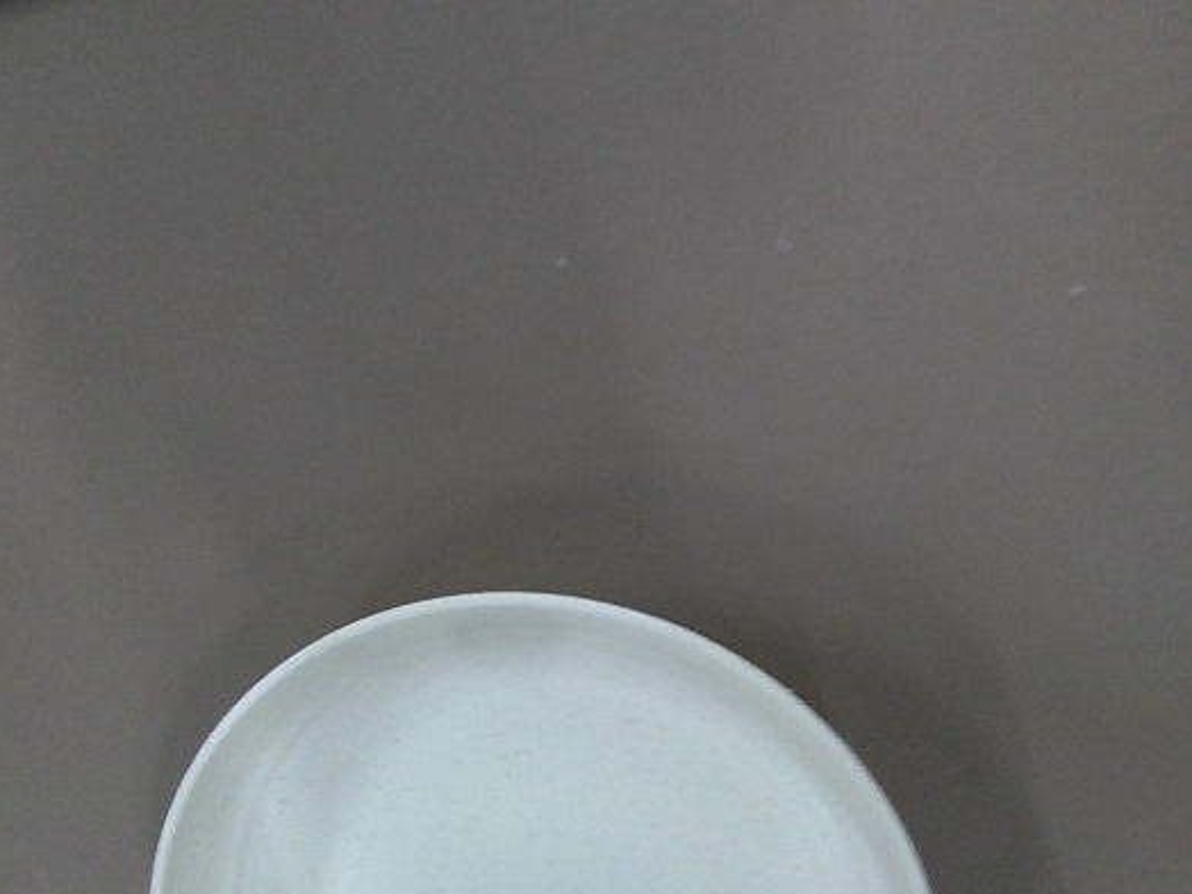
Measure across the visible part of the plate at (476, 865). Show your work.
Actual size ≈ 18.6 cm
Edge pixels: (160, 841), (911, 841)
Apparent size = 911 − 160 = 751 px
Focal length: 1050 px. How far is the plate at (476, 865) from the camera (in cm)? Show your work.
Distance from the camera = focal length × actual size / apparent size = 1050 × 18.6 / 751 = 26.0 cm
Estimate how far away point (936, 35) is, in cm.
23.2
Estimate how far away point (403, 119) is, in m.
0.24
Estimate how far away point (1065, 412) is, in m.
0.24
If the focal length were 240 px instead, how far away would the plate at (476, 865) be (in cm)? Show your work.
Distance from the camera = focal length × actual size / apparent size = 240 × 18.6 / 751 = 5.9 cm
